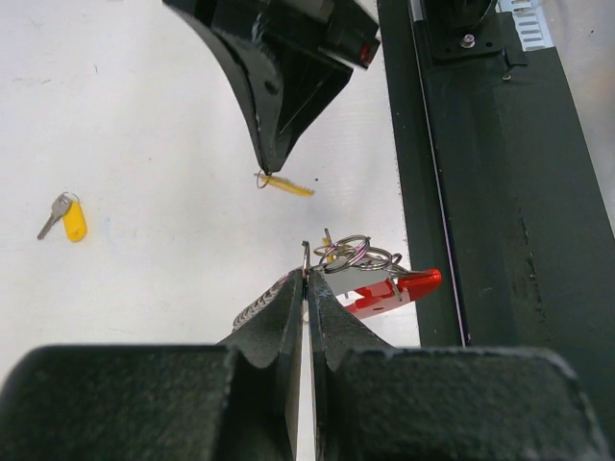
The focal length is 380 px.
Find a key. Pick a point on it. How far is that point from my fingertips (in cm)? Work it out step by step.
Where the fingertips would meet: pixel (305, 280), depth ~ 14.9 cm
Key: pixel (61, 206), depth ~ 40.0 cm
Ahead = object depth - fingertip depth = 40.0 - 14.9 = 25.1 cm
Right of the fingertips ~ -26.5 cm
Down from the fingertips ~ -4.9 cm
Straight-line distance = sqrt(ahead**2 + right**2 + down**2) = sqrt(25.1**2 + (-26.5)**2 + (-4.9)**2) = 36.8 cm
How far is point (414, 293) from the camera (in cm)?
18.8
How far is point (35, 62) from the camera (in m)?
0.48
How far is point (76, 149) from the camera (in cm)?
42.5
